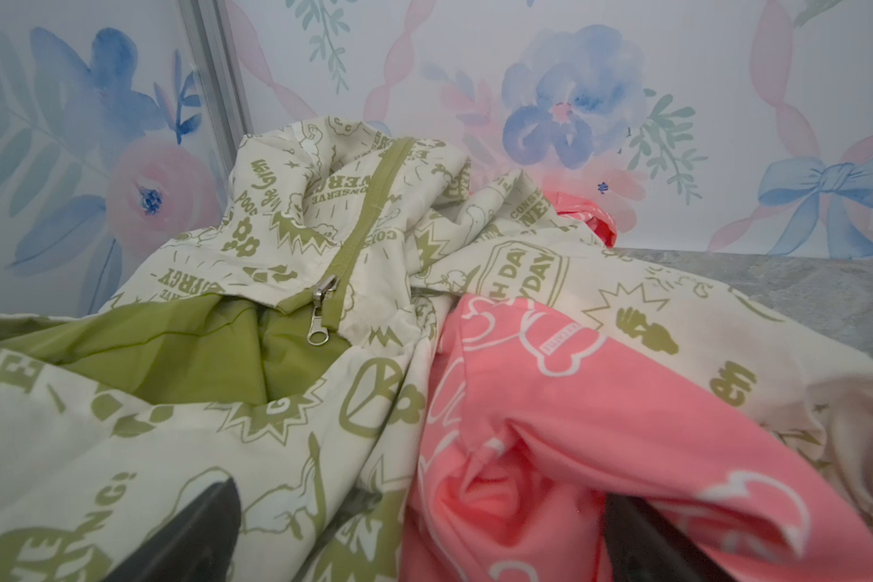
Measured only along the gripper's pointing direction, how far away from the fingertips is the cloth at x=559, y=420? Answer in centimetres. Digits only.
1.0
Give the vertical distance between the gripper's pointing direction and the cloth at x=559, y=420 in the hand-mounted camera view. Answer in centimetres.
up 1.6
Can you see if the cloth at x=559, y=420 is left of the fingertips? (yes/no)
No.
